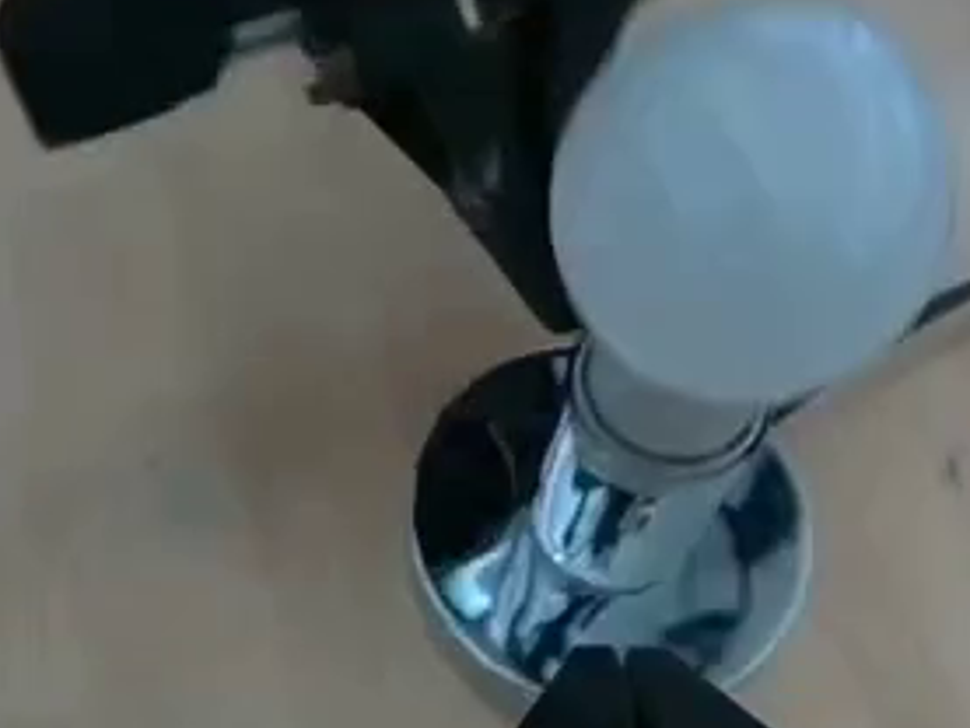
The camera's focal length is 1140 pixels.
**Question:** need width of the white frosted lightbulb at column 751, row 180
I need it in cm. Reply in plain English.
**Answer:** The white frosted lightbulb at column 751, row 180 measures 5.7 cm across.

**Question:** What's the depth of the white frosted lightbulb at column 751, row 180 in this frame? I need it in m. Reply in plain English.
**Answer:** The z-distance from the camera to the white frosted lightbulb at column 751, row 180 is 0.158 m.

